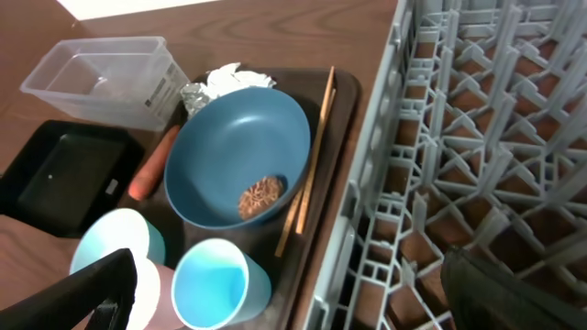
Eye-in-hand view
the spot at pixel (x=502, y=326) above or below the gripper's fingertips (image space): Below.
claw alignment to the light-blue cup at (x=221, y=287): 8 centimeters to the left, 19 centimeters down.
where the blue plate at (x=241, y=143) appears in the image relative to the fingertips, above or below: Above.
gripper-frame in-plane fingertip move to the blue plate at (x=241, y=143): 7 centimeters to the left, 8 centimeters down.
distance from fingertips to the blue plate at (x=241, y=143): 35 centimeters.
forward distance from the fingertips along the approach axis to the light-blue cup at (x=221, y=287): 17 centimeters.
